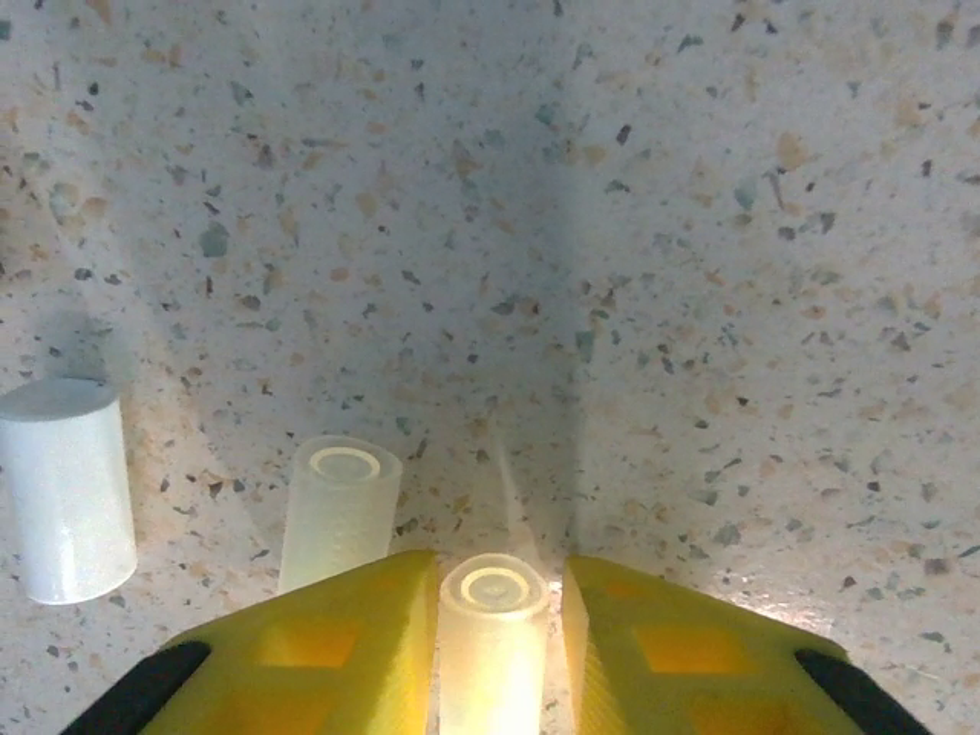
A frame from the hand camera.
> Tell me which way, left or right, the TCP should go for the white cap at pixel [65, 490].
Left.
